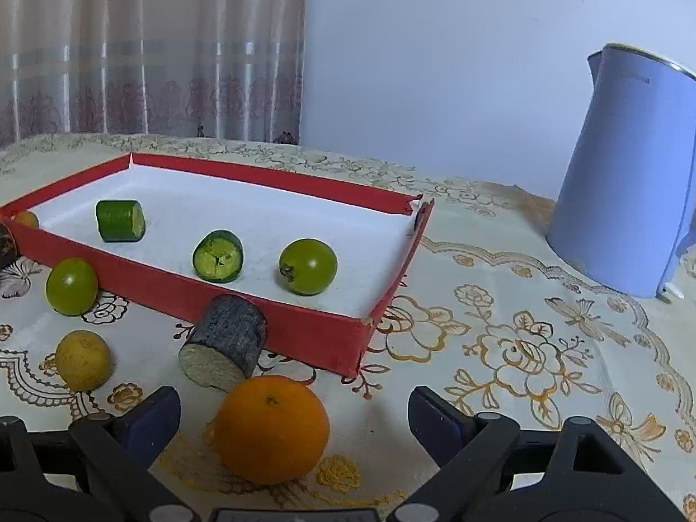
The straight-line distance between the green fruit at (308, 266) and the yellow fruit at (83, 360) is 136 millimeters.
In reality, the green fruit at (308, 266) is 35 millimeters wide.
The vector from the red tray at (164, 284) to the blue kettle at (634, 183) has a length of 387 millimeters.
